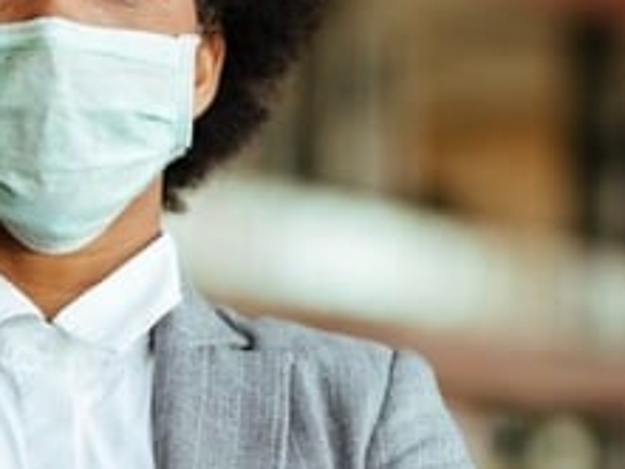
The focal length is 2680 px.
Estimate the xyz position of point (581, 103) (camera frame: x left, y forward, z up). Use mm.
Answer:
(-2715, 27008, 1329)

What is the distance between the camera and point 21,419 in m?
2.22

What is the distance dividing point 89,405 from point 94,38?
0.30 metres

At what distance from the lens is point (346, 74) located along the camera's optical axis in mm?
26205

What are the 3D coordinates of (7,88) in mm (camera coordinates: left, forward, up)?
(252, 2210, 120)

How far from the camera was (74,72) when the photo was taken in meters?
2.19

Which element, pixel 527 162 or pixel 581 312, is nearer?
pixel 581 312

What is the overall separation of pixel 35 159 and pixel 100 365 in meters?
0.18

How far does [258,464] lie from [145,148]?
0.95 ft

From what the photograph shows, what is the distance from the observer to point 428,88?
31.0m

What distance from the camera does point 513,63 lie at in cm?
2986

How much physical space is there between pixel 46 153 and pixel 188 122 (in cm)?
17

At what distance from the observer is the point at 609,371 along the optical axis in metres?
24.8

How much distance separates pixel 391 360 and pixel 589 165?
81.9 feet

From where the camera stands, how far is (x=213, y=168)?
2662mm

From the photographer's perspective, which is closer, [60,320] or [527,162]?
[60,320]

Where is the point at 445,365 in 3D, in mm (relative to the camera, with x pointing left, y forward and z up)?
(-1109, 22355, -1096)

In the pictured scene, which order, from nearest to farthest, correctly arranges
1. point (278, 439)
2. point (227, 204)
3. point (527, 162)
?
point (278, 439)
point (227, 204)
point (527, 162)

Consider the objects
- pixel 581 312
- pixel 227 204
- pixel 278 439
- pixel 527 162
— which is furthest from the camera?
pixel 527 162

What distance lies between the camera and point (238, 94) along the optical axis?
2.61 m

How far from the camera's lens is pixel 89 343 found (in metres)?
2.23

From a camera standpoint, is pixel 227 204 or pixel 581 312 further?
pixel 581 312

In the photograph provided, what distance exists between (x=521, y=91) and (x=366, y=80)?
5.18 meters
